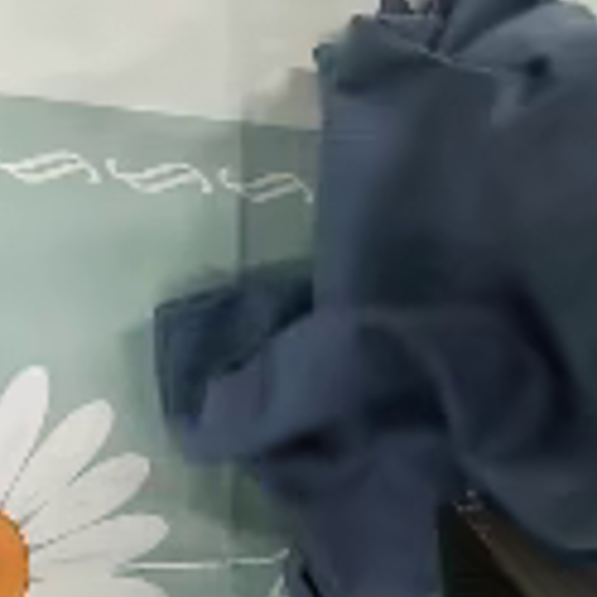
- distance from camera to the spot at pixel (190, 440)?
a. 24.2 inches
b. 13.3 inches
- b
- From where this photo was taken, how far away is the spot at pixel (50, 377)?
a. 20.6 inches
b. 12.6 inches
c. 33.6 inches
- b
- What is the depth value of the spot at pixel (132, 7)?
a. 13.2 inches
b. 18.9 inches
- a
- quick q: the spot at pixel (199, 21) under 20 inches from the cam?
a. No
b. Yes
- b
